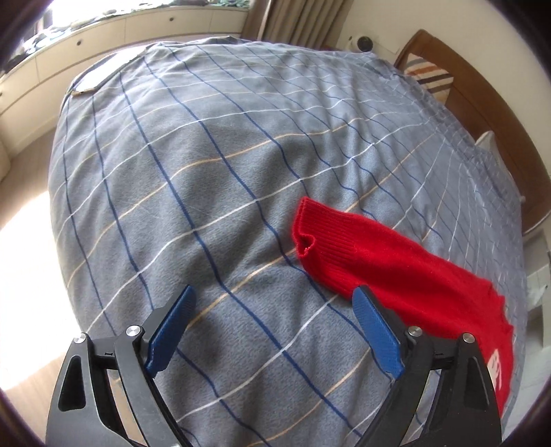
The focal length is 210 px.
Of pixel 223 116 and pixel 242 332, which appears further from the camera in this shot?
pixel 223 116

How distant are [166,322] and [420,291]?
211 mm

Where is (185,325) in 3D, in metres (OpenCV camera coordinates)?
(-0.044, 0.049, 0.093)

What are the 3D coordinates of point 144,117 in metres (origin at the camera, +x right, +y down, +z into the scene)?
(-0.131, -0.113, 0.167)

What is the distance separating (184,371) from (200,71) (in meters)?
0.35

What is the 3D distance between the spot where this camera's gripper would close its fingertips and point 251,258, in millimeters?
22

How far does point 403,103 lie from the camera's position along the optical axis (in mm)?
539

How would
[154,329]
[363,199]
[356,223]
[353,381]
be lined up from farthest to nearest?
[363,199] → [356,223] → [353,381] → [154,329]

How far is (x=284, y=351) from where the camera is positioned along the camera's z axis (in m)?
0.11

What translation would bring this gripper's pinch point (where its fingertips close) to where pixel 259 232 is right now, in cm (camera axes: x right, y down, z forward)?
(-0.9, -3.2, 1.8)

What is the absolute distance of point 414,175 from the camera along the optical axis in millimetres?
270

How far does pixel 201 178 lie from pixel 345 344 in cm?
15.9

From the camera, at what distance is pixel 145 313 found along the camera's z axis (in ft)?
0.36

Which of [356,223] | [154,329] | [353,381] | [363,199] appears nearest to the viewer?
[154,329]

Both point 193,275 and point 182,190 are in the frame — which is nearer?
point 193,275

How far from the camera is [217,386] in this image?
0.10 m

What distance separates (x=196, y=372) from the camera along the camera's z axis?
0.10 metres

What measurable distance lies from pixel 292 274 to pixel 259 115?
0.554 feet

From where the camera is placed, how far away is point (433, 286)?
6.72 inches

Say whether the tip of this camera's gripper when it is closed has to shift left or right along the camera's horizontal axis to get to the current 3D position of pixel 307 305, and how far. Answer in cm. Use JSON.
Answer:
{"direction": "right", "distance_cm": 2.3}

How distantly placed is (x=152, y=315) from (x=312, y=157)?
0.639ft

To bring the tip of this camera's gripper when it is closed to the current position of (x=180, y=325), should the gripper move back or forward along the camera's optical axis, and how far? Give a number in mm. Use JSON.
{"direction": "back", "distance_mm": 43}

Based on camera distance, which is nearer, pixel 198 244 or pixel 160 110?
pixel 198 244

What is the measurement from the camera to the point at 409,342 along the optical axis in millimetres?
63

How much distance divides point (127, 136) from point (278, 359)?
22.7 centimetres

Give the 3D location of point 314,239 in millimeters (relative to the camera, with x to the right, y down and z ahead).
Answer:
(29, 7, 145)

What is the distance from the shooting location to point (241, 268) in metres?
0.13
